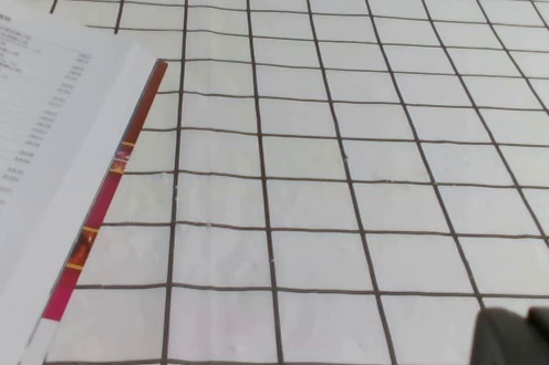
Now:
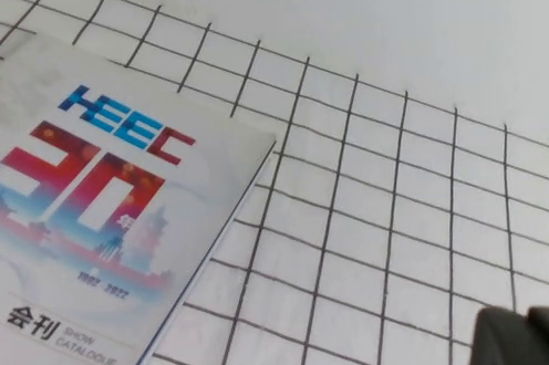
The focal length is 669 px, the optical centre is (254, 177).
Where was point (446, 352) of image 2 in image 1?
[436, 194]
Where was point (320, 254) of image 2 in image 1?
[258, 138]
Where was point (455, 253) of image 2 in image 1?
[409, 105]
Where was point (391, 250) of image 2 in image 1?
[338, 117]
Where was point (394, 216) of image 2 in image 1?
[330, 87]
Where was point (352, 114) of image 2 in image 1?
[252, 11]
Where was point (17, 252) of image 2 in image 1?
out of view
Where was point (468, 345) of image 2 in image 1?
[458, 182]
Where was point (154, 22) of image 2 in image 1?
out of view
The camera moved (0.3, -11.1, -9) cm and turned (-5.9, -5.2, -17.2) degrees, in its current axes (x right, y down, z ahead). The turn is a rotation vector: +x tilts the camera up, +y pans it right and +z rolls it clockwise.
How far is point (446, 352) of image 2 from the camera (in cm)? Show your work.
Match in image 1: (436, 194)
Lens distortion: small
With the camera's turn undone = (436, 194) rotated by (5.9, 5.2, 17.2) degrees = (499, 189)
Shift in y = 189 − 352 = -163 px
Pixels from centre = 189 − 177 = 12 px
Depth = (focal length × move down − pixels from centre × move ahead) ÷ shift = (669 × (-11.1) − 12 × (-9)) ÷ (-163) = (-7425.9 − (-108)) ÷ (-163) = -7317.9 ÷ (-163) = 44.9 cm
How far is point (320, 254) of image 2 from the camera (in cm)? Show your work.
Match in image 1: (258, 138)
Lens distortion: small
With the camera's turn undone = (258, 138) rotated by (5.9, 5.2, 17.2) degrees = (340, 81)
Shift in y = 81 − 254 = -173 px
Pixels from centre = 81 − 177 = -96 px
Depth = (focal length × move down − pixels from centre × move ahead) ÷ shift = (669 × (-11.1) − (-96) × (-9)) ÷ (-173) = (-7425.9 − 864) ÷ (-173) = -8289.9 ÷ (-173) = 47.9 cm
